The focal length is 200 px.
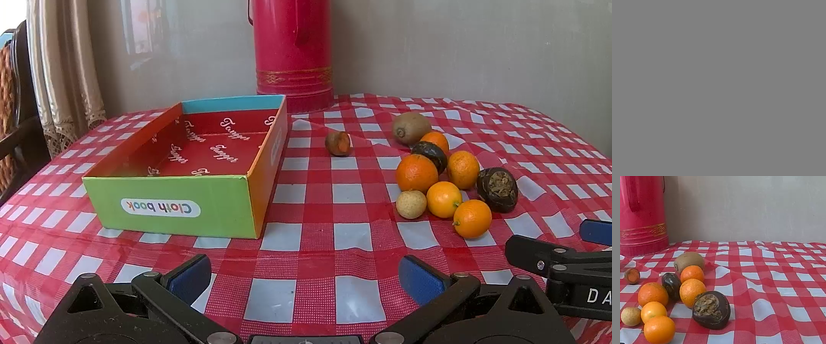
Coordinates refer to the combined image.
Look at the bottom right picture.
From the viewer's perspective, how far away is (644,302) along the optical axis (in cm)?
23.9

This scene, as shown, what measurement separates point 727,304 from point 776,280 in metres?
0.158

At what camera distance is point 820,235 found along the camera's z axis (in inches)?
25.00

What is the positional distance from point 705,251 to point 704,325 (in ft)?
1.033

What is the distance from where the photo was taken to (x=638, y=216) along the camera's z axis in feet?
1.564

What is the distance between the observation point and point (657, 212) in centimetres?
51.2

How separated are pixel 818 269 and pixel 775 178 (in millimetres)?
333

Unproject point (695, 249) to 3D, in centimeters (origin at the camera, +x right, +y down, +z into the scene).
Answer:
(-7.2, -2.8, 53.9)

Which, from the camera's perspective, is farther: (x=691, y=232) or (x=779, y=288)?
(x=691, y=232)

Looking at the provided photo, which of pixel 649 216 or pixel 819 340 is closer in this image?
pixel 819 340

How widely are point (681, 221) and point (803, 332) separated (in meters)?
0.523

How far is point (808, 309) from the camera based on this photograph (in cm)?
25.8

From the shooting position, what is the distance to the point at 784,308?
252mm

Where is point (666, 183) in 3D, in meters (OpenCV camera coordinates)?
(-0.171, -0.254, 0.595)

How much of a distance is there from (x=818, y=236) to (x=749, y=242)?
0.839 feet

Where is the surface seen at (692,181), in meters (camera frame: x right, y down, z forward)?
(-0.086, -0.251, 0.595)

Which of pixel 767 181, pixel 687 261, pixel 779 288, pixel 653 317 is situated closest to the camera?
pixel 653 317

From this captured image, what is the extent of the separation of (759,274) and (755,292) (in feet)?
0.311

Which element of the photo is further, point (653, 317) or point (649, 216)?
point (649, 216)

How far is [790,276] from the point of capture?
14.59 inches

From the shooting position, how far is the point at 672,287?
0.264m

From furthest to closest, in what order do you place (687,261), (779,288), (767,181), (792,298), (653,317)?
(767,181)
(687,261)
(779,288)
(792,298)
(653,317)

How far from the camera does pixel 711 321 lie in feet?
0.694
